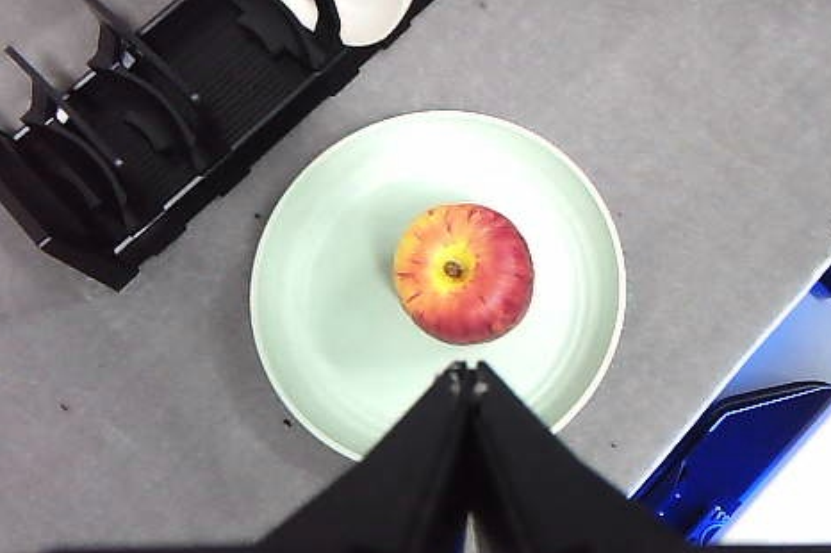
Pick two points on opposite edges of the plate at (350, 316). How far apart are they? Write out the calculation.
Actual size ≈ 20.1 cm
Edge pixels: (249, 305), (622, 252)
Size in pixels = √((622 - 249)² + (305 - 252)²) = 377 px
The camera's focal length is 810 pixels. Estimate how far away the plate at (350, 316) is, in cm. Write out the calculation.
Depth = focal length · actual size / size in pixels = 810 · 20.1 / 377 = 43.2 cm
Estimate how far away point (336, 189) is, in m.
0.46
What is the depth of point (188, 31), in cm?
51.4
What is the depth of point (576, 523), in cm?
8.2
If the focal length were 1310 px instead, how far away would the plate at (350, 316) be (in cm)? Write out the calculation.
Depth = focal length · actual size / size in pixels = 1310 · 20.1 / 377 = 69.8 cm
